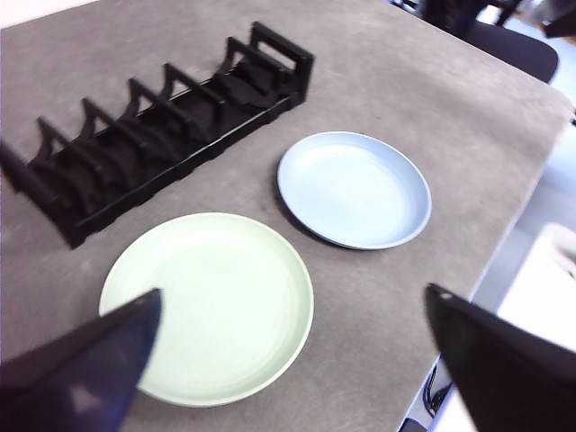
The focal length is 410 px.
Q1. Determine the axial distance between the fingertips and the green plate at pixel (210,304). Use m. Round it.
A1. 0.24 m.

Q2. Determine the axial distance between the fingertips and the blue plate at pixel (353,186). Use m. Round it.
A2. 0.42 m.

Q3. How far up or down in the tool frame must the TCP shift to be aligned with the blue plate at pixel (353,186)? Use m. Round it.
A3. Down: 0.08 m.

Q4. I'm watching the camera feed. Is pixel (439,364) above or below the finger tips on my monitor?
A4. Below.

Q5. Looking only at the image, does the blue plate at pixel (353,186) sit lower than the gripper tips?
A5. No.

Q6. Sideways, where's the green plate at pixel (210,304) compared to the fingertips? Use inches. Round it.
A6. Left: 3 in.

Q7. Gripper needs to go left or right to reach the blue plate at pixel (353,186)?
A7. Right.

